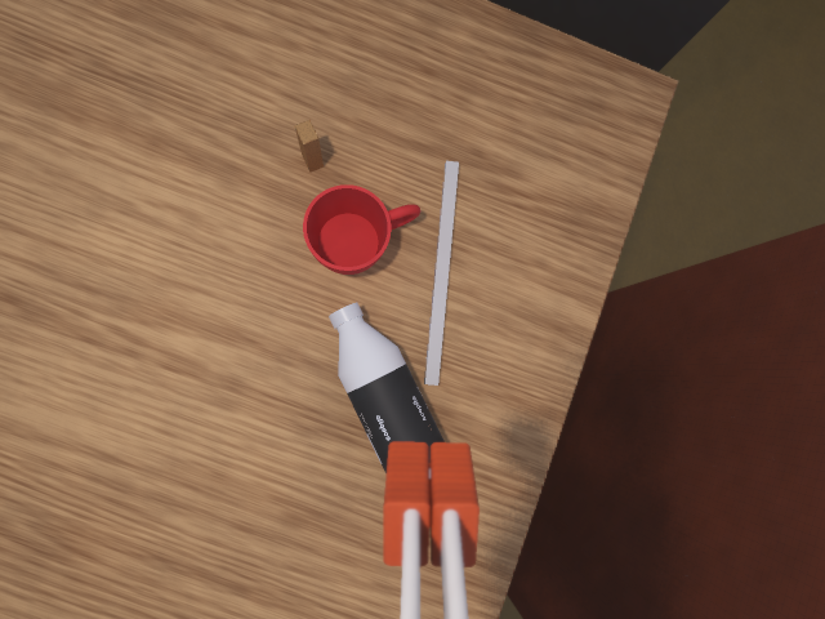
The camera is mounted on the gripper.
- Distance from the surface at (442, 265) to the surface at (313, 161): 16.0cm
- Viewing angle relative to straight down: 8°
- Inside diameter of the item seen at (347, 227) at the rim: 7.2cm
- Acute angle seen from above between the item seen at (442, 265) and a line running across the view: 84°
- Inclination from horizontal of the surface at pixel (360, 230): 0°
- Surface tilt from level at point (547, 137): 0°
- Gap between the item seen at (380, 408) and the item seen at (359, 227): 2.7cm
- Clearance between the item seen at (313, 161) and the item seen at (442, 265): 12.2cm
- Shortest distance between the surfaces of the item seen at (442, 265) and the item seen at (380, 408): 1.4cm
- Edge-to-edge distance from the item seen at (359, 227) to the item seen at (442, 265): 2.9cm
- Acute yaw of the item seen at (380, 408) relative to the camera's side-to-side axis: 63°
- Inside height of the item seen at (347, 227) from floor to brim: 6.0cm
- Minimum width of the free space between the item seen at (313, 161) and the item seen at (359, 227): 4.2cm
